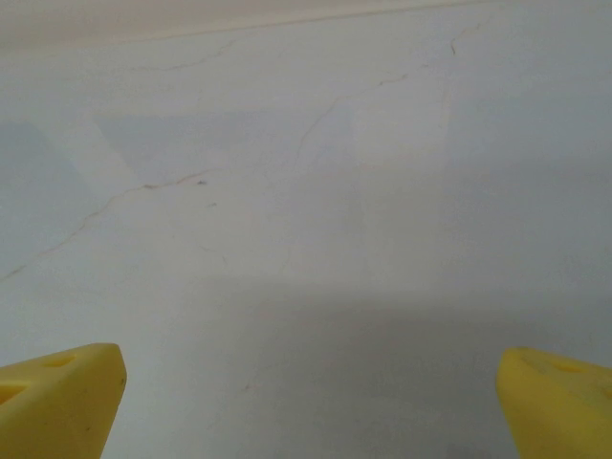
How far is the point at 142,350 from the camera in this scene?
0.608 feet

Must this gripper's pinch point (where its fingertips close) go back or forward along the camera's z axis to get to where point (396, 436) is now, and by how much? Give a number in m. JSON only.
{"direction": "forward", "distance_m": 0.048}

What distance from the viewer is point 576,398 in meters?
0.067

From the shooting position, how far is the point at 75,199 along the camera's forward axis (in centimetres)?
27.1

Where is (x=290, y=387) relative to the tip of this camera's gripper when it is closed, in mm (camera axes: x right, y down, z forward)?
(-7, 34, 67)

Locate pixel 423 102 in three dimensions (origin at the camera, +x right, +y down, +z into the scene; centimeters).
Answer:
(8.3, -8.8, 26.1)

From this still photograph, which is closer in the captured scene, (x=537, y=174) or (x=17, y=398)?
(x=17, y=398)

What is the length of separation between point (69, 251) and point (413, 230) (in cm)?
21.2

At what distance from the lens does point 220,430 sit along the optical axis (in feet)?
0.510

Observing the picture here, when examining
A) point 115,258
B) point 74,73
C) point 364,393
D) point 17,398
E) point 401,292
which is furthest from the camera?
point 74,73

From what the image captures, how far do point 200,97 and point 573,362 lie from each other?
1.048ft

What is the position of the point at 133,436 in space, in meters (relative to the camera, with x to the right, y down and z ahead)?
(-0.074, 0.089, 0.161)

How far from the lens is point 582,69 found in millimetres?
250

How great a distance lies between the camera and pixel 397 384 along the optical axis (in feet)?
0.503

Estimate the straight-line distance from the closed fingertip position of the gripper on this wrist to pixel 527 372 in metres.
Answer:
0.049

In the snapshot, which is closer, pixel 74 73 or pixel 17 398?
pixel 17 398

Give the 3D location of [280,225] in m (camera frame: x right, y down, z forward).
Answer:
(-0.014, -0.002, 0.218)

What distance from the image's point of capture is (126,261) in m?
0.223

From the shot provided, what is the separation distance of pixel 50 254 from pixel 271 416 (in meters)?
0.183

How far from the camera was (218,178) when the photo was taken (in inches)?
10.01

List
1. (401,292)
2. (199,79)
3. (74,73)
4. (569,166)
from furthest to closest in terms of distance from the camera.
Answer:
(74,73) → (199,79) → (569,166) → (401,292)

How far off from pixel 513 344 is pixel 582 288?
42 millimetres

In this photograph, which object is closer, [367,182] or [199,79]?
[367,182]

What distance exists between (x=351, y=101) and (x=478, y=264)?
15.7 cm

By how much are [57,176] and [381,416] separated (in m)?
0.292

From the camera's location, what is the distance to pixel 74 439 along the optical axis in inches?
2.99

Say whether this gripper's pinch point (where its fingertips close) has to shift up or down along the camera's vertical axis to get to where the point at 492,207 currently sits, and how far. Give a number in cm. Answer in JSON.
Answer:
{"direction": "up", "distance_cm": 4.5}
